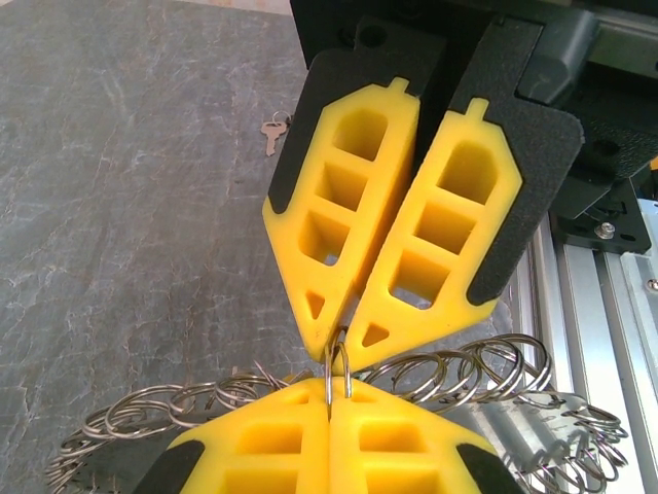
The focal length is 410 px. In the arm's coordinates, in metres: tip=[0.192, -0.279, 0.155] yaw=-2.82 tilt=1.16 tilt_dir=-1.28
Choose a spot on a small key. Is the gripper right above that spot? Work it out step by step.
Small key: pixel (272, 129)
Spot straight below the gripper: below the image
Error right in the image ≈ -0.049 m
Error up in the image ≈ 0.319 m
Image right, in the arm's axes = (cos(yaw), sin(yaw)) = (cos(-2.82), sin(-2.82)) = (-0.949, -0.316)
Image up, in the arm's axes = (-sin(yaw), cos(yaw)) = (0.316, -0.949)
Move = error right × image right + error up × image up = -0.049 × (-0.949, -0.316) + 0.319 × (0.316, -0.949) = (0.147, -0.287) m
Target = tip + move = (0.192, -0.279) + (0.147, -0.287) = (0.339, -0.566) m
Distance to move = √(0.147² + (-0.287)²) = 0.322 m
Lined up (within 0.02 m)? 0.322 ≥ 0.02, so no
